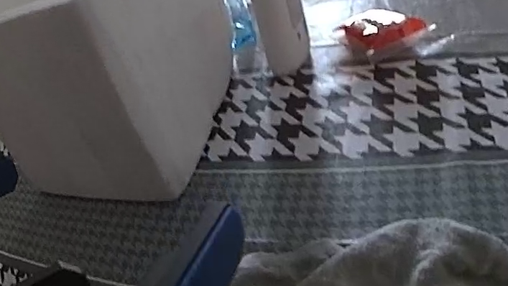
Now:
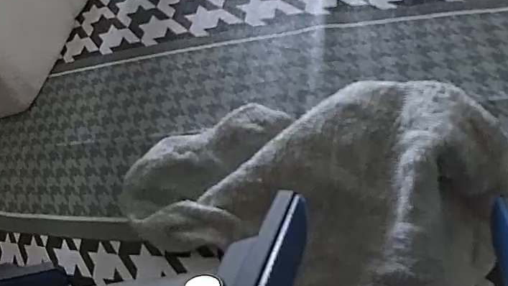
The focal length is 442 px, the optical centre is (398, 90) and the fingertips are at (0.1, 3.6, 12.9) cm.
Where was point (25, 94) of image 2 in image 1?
[178, 186]
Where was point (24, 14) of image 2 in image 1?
[179, 114]
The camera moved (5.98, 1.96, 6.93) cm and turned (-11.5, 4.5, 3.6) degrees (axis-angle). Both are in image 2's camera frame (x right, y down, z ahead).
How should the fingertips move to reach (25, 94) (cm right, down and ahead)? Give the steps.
Same point in image 1: (178, 186)
Lens distortion: too large to triangulate
Depth ≈ 20.0 cm
Right of the camera ≈ -23.0 cm
Down from the camera ≈ 0.2 cm
From the fingertips = (right, down, depth) - fingertips = (-23.0, 0.2, 20.0) - (0.1, 3.6, 12.9) = (-23.1, -3.4, 7.1) cm
Between the fingers? no
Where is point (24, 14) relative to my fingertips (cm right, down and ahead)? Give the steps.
Same point in image 1: (179, 114)
Lens distortion: too large to triangulate
Depth ≈ 20.0 cm
Right of the camera ≈ -23.6 cm
Down from the camera ≈ -4.8 cm
From the fingertips = (right, down, depth) - fingertips = (-23.6, -4.8, 20.0) - (0.1, 3.6, 12.9) = (-23.7, -8.4, 7.1) cm
Between the fingers? no
